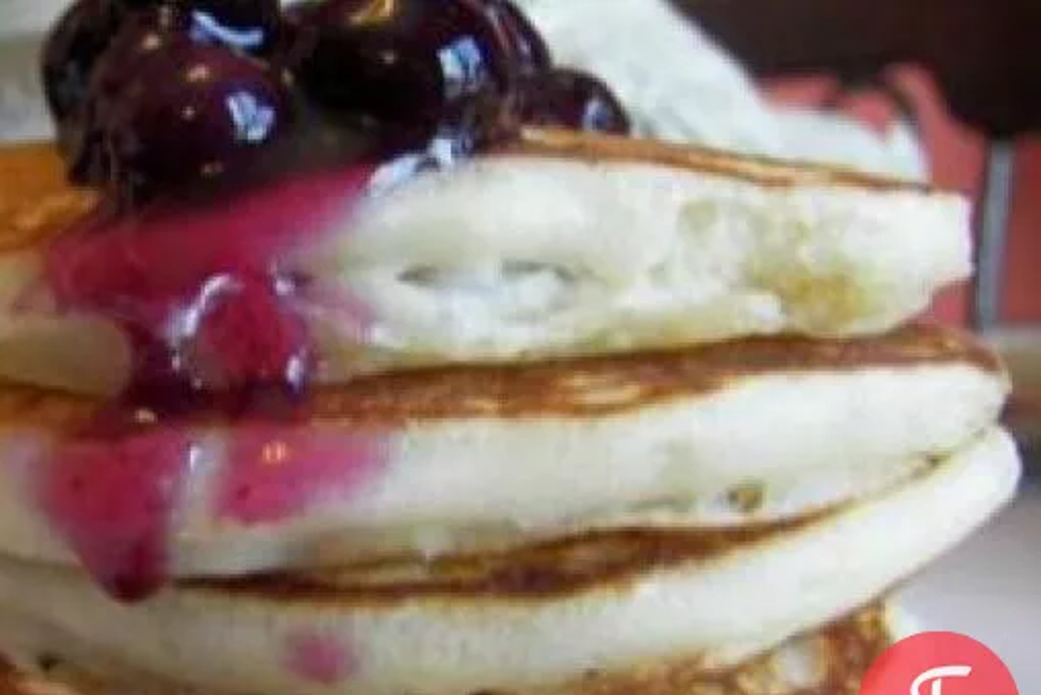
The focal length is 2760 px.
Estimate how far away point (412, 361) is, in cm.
20.2
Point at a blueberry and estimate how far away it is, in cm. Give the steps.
Pixel: (185, 111)
Endpoints: (93, 101), (292, 124)
Size in pixels = √((292 − 93)² + (124 − 101)²) = 200 px
True size ≈ 1.4 cm
Distance from the camera = focal length × true size ÷ size in pixels = 2760 × 1.4 ÷ 200 = 19.3 cm
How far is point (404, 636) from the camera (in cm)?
19.9
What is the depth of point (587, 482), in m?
0.20
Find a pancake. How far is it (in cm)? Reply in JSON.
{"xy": [380, 271], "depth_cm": 20.2}
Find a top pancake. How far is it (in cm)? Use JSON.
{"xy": [46, 195], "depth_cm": 22.6}
